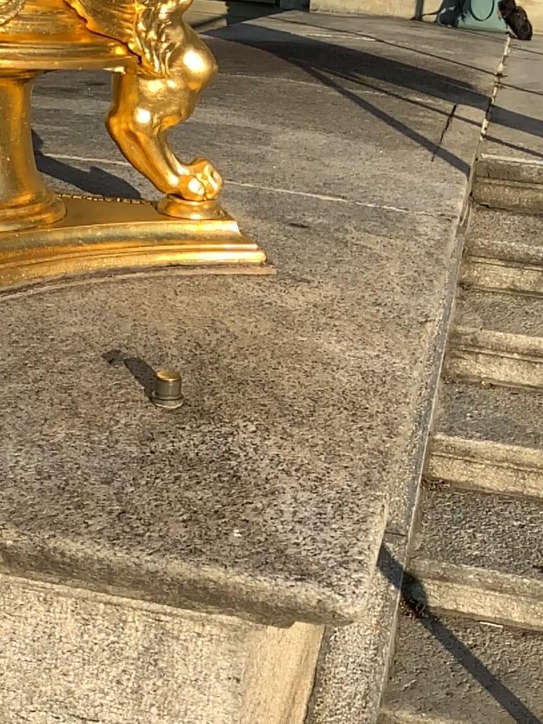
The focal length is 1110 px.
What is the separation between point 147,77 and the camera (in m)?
1.67

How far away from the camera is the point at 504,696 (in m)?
2.02

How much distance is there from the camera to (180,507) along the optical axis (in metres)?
1.04

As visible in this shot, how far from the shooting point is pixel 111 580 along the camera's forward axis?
1.00m

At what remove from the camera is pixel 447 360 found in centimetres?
266

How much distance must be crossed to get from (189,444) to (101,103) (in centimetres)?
181

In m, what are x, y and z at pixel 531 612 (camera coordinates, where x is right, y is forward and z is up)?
(0.51, 2.17, -0.50)

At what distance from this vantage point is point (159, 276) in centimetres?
167

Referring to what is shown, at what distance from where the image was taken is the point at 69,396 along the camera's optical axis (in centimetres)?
124

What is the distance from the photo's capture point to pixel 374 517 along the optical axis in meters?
1.07

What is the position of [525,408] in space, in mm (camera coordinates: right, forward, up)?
(587, 2557, -106)

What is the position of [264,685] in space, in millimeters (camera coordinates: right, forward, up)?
(-9, 1252, -370)

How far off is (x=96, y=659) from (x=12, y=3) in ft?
2.65

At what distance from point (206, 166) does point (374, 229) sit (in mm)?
466

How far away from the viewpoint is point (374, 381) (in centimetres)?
136
